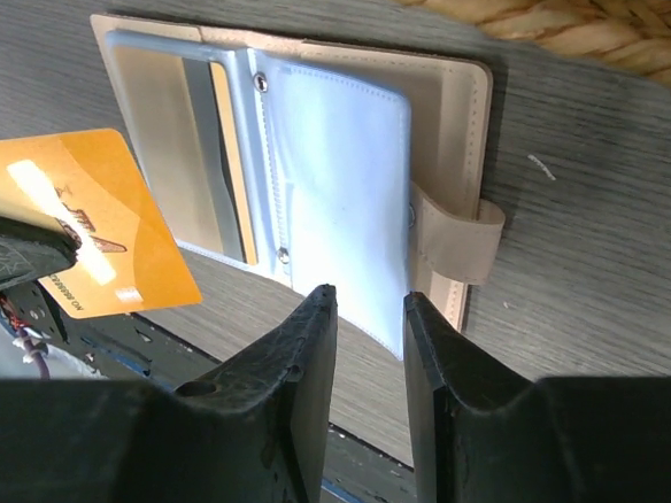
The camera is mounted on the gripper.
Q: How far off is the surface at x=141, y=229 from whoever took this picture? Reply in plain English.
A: The camera sees the surface at x=141, y=229 at a depth of 180 mm.
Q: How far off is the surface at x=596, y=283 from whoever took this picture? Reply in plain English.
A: The camera sees the surface at x=596, y=283 at a depth of 140 mm.
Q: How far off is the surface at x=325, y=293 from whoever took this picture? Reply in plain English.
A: The camera sees the surface at x=325, y=293 at a depth of 141 mm.
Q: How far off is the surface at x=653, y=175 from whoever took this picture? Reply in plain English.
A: The camera sees the surface at x=653, y=175 at a depth of 117 mm.
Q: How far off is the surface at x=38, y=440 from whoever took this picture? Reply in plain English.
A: The camera sees the surface at x=38, y=440 at a depth of 34 mm.
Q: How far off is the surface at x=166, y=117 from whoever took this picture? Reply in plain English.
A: The camera sees the surface at x=166, y=117 at a depth of 198 mm.
